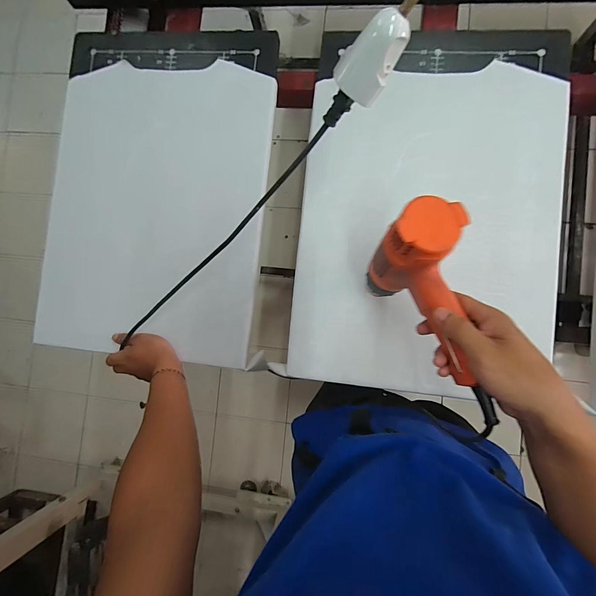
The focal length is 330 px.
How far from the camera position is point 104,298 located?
608 millimetres

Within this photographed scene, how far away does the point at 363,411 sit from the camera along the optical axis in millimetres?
426

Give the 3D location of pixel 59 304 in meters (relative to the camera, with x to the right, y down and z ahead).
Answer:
(-0.439, 0.012, 0.608)

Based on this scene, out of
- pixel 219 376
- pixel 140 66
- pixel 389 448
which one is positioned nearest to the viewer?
pixel 389 448

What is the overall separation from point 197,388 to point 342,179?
1.19 metres

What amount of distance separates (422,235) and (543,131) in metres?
0.39

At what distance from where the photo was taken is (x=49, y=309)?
1.994ft

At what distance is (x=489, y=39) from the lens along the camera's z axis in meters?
0.55

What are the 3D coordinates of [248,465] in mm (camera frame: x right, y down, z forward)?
(-217, 731, 1440)

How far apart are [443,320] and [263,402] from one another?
1.27 meters

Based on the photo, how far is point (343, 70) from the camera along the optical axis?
29.3 centimetres

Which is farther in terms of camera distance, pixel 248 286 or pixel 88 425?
pixel 88 425

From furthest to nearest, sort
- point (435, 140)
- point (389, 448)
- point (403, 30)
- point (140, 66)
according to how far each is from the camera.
point (140, 66)
point (435, 140)
point (389, 448)
point (403, 30)

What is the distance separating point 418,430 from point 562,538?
0.16 metres

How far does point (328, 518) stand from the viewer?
0.27 metres

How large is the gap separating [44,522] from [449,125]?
1.67m

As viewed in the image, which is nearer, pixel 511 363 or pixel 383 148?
pixel 511 363

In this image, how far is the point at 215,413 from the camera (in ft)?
4.89

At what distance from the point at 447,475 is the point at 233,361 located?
1.176 ft

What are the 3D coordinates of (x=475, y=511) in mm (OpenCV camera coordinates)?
(154, 185, 285)

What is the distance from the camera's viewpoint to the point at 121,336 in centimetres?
57.7

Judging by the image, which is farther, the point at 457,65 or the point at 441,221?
the point at 457,65

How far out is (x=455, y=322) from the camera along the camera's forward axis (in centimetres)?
30.1
